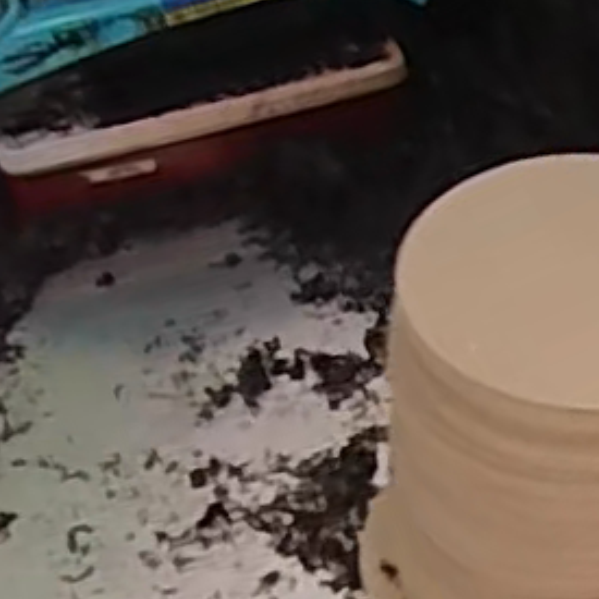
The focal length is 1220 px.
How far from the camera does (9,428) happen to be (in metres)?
0.689

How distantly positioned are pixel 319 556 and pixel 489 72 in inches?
13.35

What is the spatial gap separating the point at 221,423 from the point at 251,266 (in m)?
0.133

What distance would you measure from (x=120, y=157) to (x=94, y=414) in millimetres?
188

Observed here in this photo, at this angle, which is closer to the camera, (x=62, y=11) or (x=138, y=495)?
(x=138, y=495)

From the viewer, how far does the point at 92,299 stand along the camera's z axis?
2.535ft

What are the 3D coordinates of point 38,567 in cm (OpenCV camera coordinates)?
(-12.8, 13.1, 62.1)

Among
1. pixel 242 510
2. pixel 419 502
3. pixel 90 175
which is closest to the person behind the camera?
pixel 419 502

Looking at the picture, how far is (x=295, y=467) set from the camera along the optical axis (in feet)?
2.111

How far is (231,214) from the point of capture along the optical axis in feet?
2.640

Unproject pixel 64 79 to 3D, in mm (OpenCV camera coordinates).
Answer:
(-145, -137, 770)

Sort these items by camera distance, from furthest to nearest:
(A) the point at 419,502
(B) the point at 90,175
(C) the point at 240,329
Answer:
(B) the point at 90,175, (C) the point at 240,329, (A) the point at 419,502

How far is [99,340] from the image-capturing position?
73.4 centimetres

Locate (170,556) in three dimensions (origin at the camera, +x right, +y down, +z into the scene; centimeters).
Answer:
(-6.2, 12.6, 61.4)

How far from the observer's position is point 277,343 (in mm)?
711

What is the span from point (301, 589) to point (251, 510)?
0.055 meters

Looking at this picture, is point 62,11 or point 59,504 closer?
point 59,504

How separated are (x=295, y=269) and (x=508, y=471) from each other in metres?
0.330

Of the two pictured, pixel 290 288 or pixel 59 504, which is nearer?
pixel 59 504

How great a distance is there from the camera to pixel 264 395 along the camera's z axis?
0.683 m

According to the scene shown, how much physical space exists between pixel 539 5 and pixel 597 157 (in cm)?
28.1

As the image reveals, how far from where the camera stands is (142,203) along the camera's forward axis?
0.806 metres

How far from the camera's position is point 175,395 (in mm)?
690
